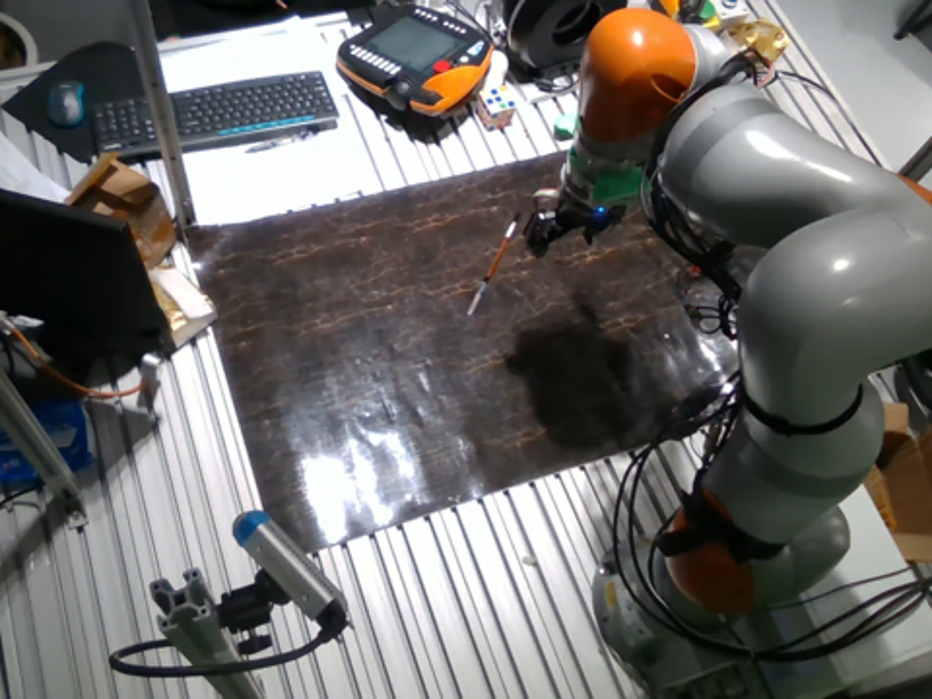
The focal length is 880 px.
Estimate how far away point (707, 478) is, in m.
0.954
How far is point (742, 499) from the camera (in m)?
0.908
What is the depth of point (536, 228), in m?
1.247
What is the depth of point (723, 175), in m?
0.838
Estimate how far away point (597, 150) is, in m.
1.082
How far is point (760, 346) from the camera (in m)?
0.752
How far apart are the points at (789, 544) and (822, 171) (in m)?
0.378
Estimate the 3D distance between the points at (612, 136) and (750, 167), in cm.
24.7
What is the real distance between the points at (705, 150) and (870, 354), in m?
0.254
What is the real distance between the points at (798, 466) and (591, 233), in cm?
58.3
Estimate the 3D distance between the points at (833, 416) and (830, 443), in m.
0.041
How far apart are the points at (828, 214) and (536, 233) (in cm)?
49.9
